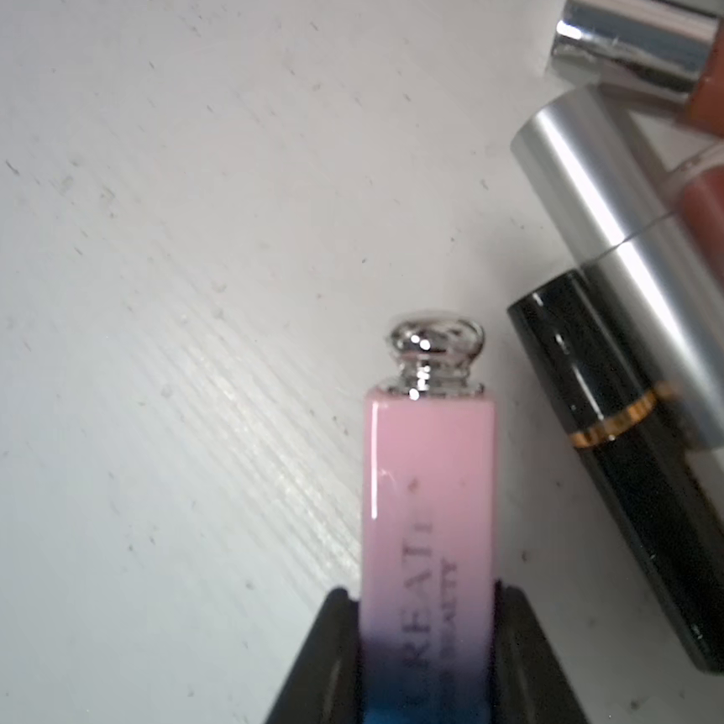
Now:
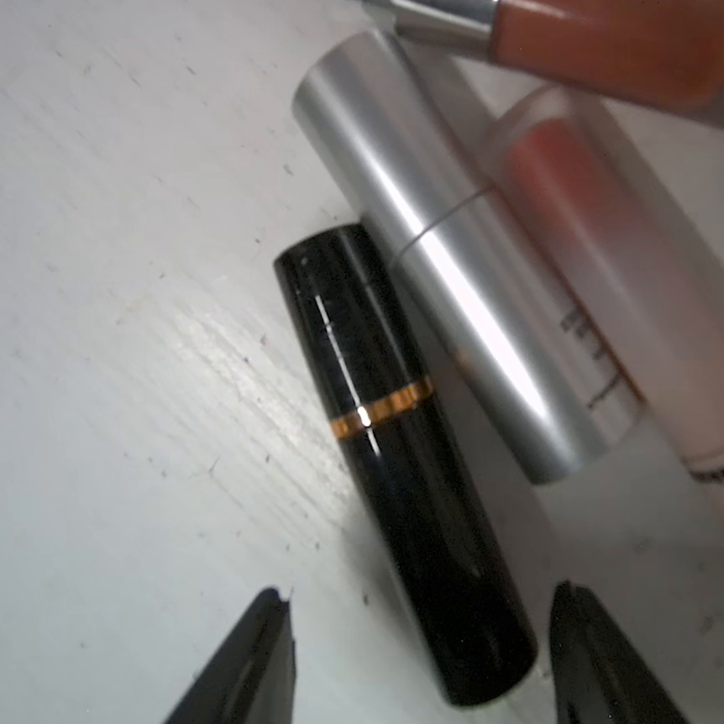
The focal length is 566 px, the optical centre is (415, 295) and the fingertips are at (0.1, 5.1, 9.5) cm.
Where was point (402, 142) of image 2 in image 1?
[609, 172]
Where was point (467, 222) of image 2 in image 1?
[658, 237]
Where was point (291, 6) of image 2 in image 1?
[496, 57]
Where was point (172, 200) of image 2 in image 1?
[379, 199]
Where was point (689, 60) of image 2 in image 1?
out of view
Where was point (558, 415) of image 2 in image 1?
out of view
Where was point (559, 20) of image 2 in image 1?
out of view
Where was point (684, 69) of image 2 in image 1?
out of view
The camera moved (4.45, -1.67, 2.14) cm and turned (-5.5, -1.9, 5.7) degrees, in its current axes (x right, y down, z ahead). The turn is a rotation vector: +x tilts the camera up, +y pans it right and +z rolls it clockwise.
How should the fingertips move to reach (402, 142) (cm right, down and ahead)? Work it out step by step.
Same point in image 1: (609, 172)
Lens distortion: small
Corrected for the turn = (609, 172) rotated by (5.5, 1.9, -5.7) degrees = (619, 91)
Disparity in x = 619 - 402 = 217 px
Pixels from centre = 619 - 415 = 204 px
Depth = (focal length * move right - pixels from centre * move ahead) / disparity = (566 * 4.45 - 204 * 2.14) / 217 = (2518.7 - 436.56) / 217 = 2082.14 / 217 = 9.6 cm
Right of the camera: about -0.2 cm
Down from the camera: about -2.4 cm
Offset = (right, down, depth) - fingertips = (-0.2, -2.4, 9.6) - (0.1, 5.1, 9.5) = (-0.3, -7.5, 0.1) cm
Would closing now pinch that exact spot? no
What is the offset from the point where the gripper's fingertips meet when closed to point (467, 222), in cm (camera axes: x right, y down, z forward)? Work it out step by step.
Same point in image 1: (658, 237)
Lens distortion: small
Corrected for the turn = (658, 237) rotated by (5.5, 1.9, -5.7) degrees = (675, 154)
Disparity in x = 675 - 467 = 208 px
Pixels from centre = 675 - 415 = 260 px
Depth = (focal length * move right - pixels from centre * move ahead) / disparity = (566 * 4.45 - 260 * 2.14) / 208 = (2518.7 - 556.4) / 208 = 1962.3 / 208 = 9.4 cm
Right of the camera = (x - centre x) * depth / focal length = (467 - 415) * 9.4 / 566 = 0.9 cm
Down from the camera = (y - centre y) * depth / focal length = (222 - 295) * 9.4 / 566 = -1.2 cm
Offset = (right, down, depth) - fingertips = (0.9, -1.2, 9.4) - (0.1, 5.1, 9.5) = (0.8, -6.3, -0.1) cm
Would closing now pinch that exact spot? no
